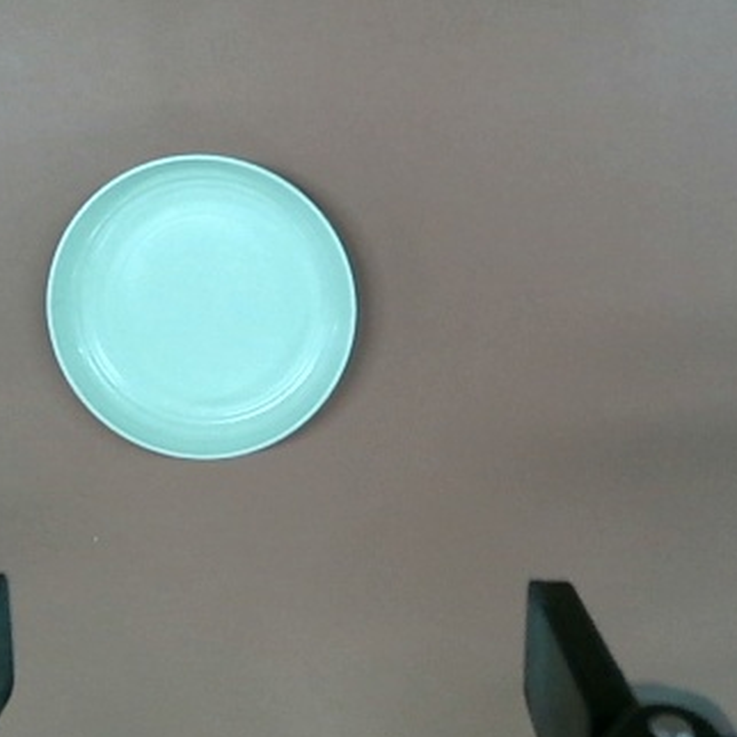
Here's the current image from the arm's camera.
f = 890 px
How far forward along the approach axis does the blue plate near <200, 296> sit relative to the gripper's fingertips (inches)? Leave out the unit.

16.7

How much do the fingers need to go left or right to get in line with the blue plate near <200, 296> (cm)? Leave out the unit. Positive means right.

-7.4

